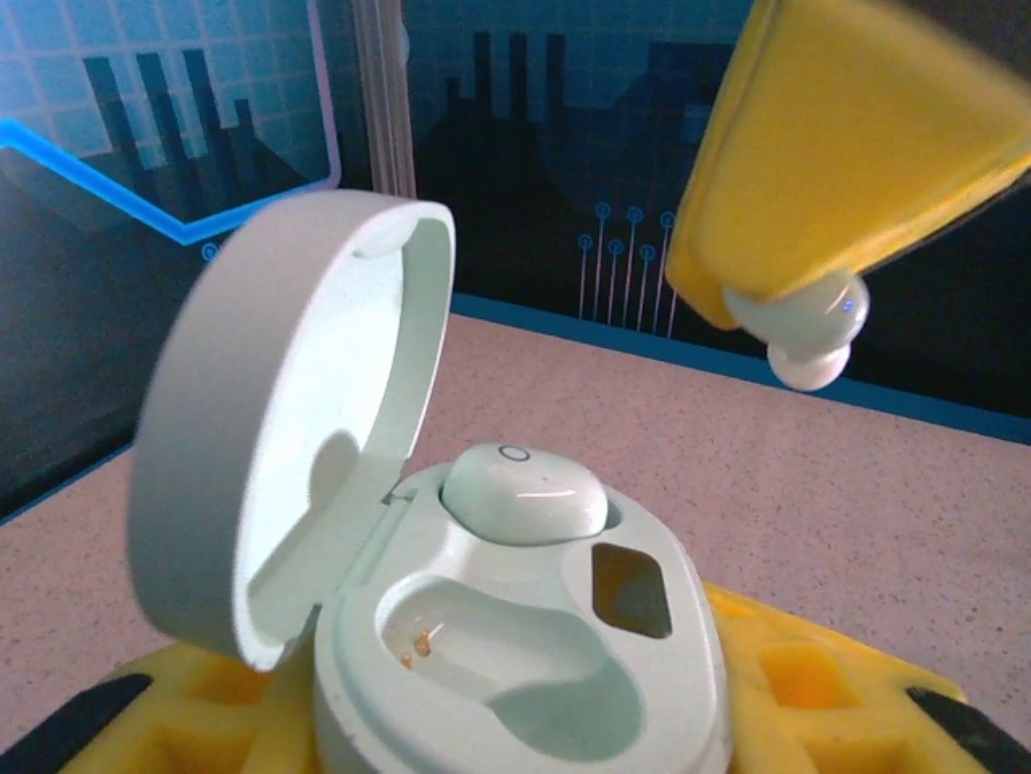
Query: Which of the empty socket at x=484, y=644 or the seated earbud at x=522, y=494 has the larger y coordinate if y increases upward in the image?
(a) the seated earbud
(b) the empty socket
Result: a
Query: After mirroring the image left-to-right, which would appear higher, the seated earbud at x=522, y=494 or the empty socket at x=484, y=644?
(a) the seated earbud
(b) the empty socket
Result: a
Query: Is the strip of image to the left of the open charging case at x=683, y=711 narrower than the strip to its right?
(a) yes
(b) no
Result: b
